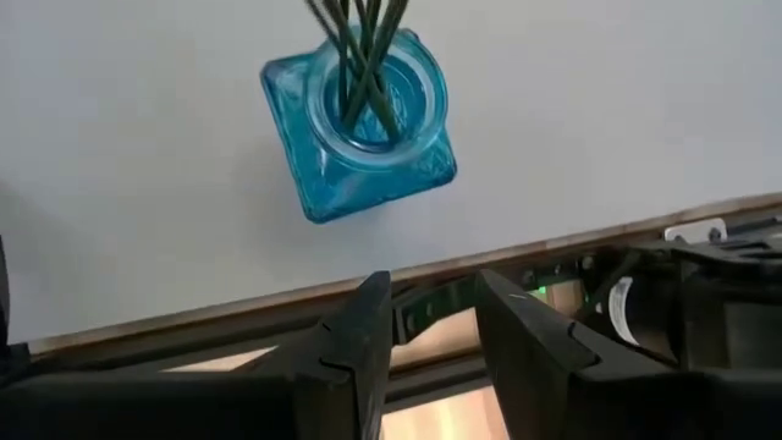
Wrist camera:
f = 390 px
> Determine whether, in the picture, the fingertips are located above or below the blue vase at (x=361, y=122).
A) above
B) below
B
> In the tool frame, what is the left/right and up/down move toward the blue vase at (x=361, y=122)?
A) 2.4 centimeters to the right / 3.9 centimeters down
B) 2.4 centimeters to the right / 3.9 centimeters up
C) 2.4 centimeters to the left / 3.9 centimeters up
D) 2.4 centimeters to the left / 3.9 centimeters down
C
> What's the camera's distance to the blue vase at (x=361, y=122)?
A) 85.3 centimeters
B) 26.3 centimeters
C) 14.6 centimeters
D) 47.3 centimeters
C
